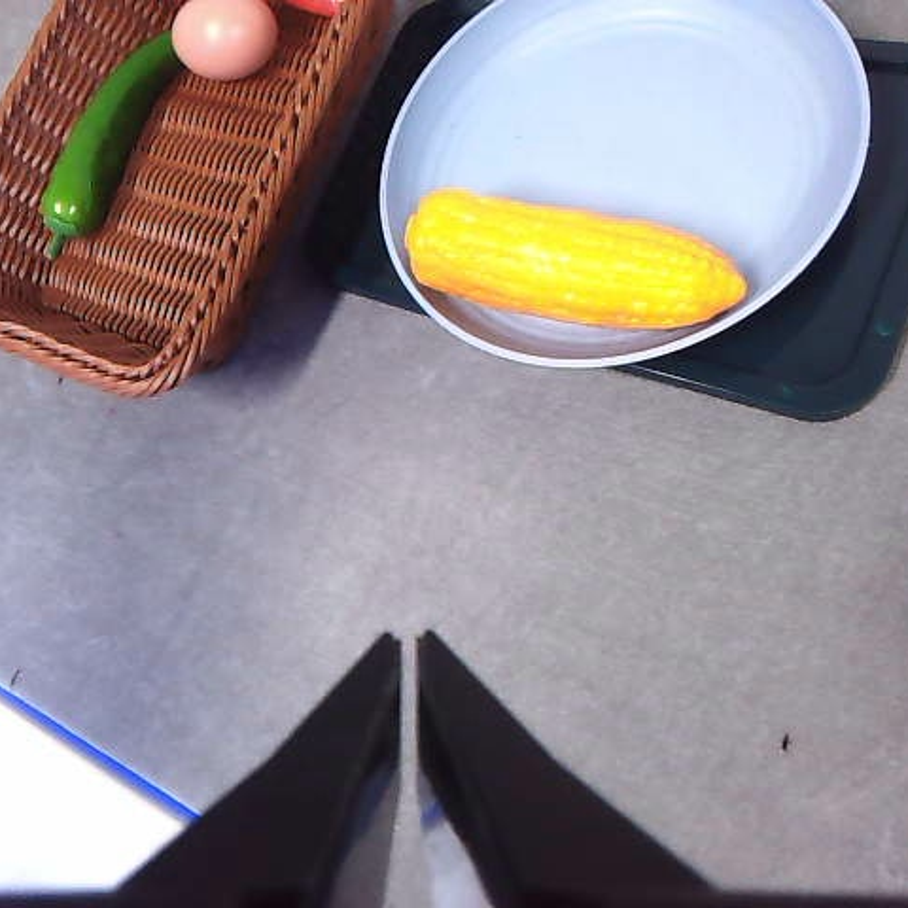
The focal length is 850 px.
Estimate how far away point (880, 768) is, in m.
0.288
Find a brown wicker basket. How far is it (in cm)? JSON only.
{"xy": [192, 210], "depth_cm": 45.6}
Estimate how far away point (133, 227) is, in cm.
46.9
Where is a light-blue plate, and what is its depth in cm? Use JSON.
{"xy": [674, 114], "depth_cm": 37.9}
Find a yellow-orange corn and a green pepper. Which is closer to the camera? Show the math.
Yellow-orange corn: at (574, 258), depth ≈ 33.0 cm
Green pepper: at (103, 133), depth ≈ 46.9 cm
Comparison: 33.0 < 46.9
Answer: yellow-orange corn
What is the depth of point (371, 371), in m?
0.404
